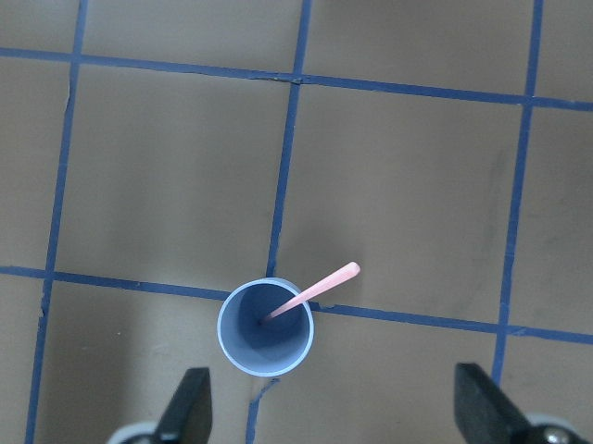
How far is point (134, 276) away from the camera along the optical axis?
478mm

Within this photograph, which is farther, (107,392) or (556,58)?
(107,392)

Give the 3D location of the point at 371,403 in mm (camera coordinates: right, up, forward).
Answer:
(81, -203, 479)

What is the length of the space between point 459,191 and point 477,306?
0.128 metres

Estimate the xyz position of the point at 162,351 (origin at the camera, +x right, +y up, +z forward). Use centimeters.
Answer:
(-15.2, -14.6, 48.3)

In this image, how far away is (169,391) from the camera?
1.592 feet

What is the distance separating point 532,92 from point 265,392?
43.4 centimetres

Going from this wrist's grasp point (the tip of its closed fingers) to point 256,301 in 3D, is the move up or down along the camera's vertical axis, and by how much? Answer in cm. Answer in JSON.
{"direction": "down", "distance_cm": 2.8}

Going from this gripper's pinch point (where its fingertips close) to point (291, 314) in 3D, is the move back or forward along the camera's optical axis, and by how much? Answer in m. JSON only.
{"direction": "forward", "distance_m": 0.302}

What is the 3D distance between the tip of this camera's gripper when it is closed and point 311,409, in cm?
35.6

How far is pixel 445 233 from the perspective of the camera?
465 millimetres

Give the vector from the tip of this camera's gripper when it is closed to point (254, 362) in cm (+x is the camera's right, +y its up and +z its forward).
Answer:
(-5.1, -6.6, 22.1)

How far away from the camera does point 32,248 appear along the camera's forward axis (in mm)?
480

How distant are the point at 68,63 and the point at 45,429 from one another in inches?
16.34

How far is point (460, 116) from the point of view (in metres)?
0.456

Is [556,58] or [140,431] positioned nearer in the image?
[556,58]

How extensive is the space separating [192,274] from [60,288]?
150mm

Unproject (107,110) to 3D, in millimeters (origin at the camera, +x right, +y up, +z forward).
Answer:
(-206, 121, 467)

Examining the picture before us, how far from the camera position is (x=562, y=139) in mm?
455

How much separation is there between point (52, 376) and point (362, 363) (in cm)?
35.2

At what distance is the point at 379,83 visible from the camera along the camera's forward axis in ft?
1.498

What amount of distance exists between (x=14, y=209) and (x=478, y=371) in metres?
0.509

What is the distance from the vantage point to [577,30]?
1.472ft

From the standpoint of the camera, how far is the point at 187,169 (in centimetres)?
46.8

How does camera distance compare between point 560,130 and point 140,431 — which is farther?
point 140,431
